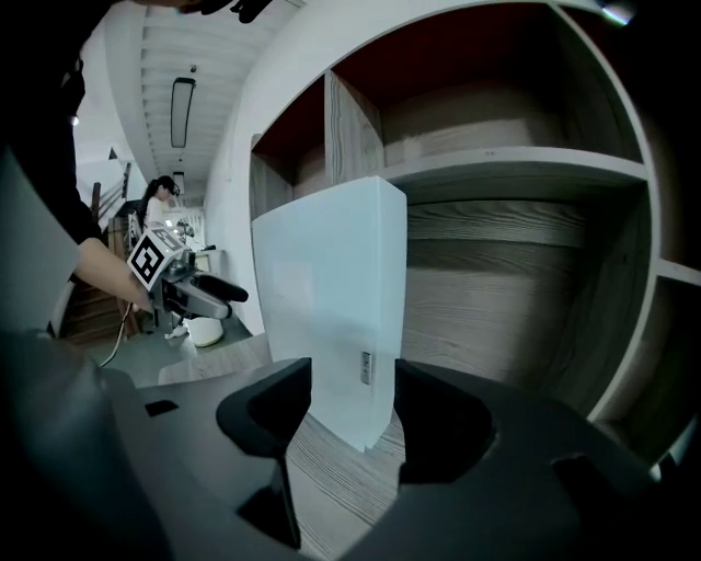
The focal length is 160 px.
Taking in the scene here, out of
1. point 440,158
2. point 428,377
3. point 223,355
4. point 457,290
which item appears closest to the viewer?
point 428,377

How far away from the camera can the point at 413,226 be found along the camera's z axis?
244 millimetres

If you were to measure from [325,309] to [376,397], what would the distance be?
0.105 metres

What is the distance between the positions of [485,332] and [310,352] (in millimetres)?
257

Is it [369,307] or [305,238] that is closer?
[369,307]

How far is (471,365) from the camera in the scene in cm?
22.8

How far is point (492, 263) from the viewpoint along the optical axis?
19.3 cm

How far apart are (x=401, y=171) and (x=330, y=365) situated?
20.7cm

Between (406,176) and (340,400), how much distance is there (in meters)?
0.253

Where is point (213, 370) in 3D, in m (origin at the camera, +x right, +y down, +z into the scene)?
(-0.346, 0.230, 0.317)

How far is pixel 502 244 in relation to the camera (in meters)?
0.179

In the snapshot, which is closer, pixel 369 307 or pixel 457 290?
pixel 369 307

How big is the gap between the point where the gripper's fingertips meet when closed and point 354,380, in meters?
0.071

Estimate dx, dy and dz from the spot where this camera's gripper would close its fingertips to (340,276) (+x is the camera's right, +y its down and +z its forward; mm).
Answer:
(-2, -56, 34)

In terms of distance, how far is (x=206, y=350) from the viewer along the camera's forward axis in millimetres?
1039

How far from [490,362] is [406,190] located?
28.9 centimetres

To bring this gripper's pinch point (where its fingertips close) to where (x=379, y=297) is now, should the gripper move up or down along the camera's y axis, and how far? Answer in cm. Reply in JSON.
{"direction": "up", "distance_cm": 3.9}

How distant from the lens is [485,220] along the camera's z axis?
176mm

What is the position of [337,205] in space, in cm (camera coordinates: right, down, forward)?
(-1.0, -6.1, 13.0)

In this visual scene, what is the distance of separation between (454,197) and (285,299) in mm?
256

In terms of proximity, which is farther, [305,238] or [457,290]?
[457,290]

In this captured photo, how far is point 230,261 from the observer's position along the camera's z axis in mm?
1262

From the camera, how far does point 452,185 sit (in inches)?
5.61

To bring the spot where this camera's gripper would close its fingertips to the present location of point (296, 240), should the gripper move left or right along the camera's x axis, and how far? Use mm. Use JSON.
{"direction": "left", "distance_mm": 46}

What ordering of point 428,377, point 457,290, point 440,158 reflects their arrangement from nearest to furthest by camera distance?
1. point 428,377
2. point 440,158
3. point 457,290

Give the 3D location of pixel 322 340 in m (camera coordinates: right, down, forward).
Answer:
(-0.027, 0.060, 0.157)

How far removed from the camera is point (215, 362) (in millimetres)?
349
